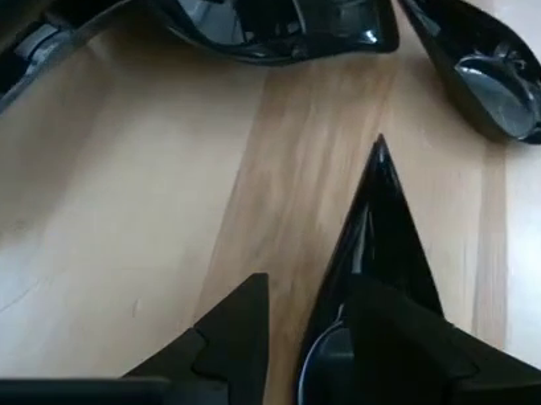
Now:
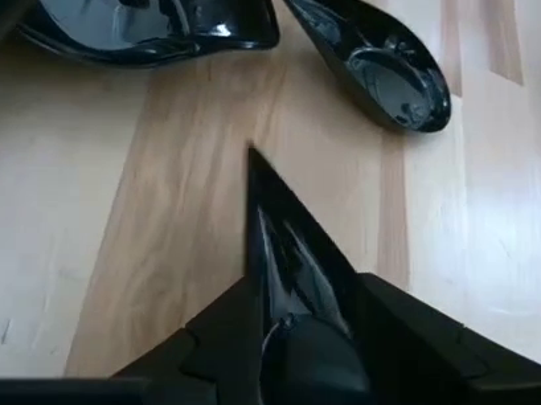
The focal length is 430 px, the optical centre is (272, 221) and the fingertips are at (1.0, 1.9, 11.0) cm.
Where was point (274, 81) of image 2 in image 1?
[383, 84]
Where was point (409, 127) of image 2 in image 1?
[515, 138]
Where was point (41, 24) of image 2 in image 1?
[175, 16]
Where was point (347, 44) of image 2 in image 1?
[457, 51]
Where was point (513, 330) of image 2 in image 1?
out of view
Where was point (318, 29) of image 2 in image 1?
[430, 35]
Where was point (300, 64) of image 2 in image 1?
[410, 68]
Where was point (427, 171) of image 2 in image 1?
[529, 184]
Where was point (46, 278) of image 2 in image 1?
[170, 261]
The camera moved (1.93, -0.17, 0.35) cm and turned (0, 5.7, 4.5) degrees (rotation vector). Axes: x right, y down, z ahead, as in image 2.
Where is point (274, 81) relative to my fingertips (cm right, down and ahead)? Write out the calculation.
In image 1: (383, 84)
Lens distortion: small
Corrected for the turn = (383, 84) rotated by (0, -5.7, -4.5) degrees = (328, 80)
Shift in x = 328 - 274 = 54 px
Pixels from centre = 328 - 272 = 56 px
Depth = (focal length * move right - pixels from centre * move ahead) / shift = (430 * 1.93 - 56 * 0.35) / 54 = (829.9 - 19.6) / 54 = 810.3 / 54 = 15.0 cm
Right of the camera = (x - centre x) * depth / focal length = (274 - 272) * 15.0 / 430 = 0.1 cm
Down from the camera = (y - centre y) * depth / focal length = (81 - 221) * 15.0 / 430 = -4.9 cm
Offset = (right, down, depth) - fingertips = (0.1, -4.9, 15.0) - (1.0, 1.9, 11.0) = (-0.9, -6.8, 4.0) cm
If I closed now, would that point be between the fingertips? no
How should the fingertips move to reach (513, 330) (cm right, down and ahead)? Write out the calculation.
In image 1: out of view, so can't triangulate
Depth: about 15.4 cm
Right of the camera = (x - centre x) * depth / focal length = (513 - 272) * 15.4 / 430 = 8.6 cm
Down from the camera = (y - centre y) * depth / focal length = (330 - 221) * 15.4 / 430 = 3.9 cm
Offset = (right, down, depth) - fingertips = (8.6, 3.9, 15.4) - (1.0, 1.9, 11.0) = (7.6, 2.0, 4.4) cm
If I closed now, would that point be between the fingertips? no
